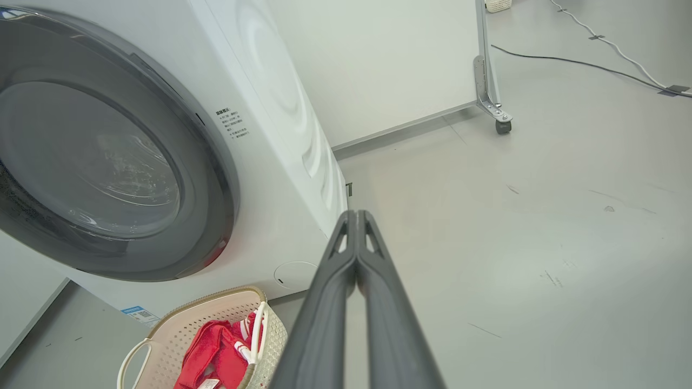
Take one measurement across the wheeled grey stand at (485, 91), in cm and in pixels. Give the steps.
Real span: about 23.2 cm
Edge pixels: (474, 67), (505, 133)
Span in pixels = sqrt((505 - 474)^2 + (133 - 67)^2) = 73 px
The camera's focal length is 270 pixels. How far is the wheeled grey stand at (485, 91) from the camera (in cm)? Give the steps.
Depth = focal length * real span / span in pixels = 270 * 23.2 / 73 = 85.8 cm
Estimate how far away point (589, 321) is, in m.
0.380
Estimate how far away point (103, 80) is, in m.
0.289
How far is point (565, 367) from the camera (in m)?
0.352
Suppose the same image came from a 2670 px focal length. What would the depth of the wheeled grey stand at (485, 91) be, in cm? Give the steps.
Depth = focal length * real span / span in pixels = 2670 * 23.2 / 73 = 848.5 cm
